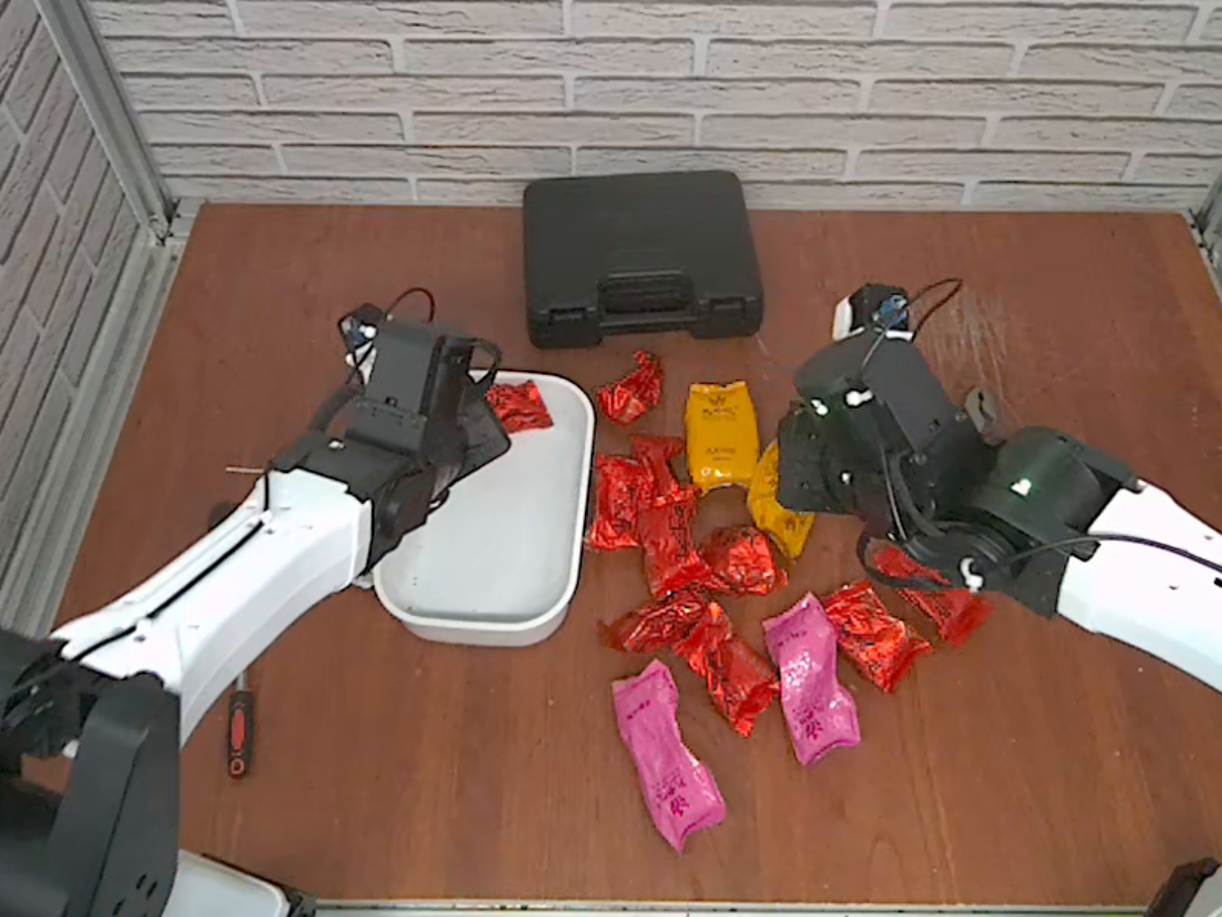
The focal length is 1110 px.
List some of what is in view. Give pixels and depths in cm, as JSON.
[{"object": "orange tea bag", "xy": [714, 415], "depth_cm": 102.6}, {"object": "black plastic tool case", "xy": [605, 252], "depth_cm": 117.7}]
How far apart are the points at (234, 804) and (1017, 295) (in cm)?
87.4
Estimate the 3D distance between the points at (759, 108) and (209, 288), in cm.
60.8
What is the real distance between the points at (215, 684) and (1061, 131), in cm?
101.2
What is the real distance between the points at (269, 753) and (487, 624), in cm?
20.1
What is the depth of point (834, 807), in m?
0.841
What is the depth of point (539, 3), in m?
1.072
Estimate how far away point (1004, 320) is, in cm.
114.4
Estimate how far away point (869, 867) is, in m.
0.818
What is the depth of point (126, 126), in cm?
115.7
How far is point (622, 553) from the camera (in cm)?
95.8
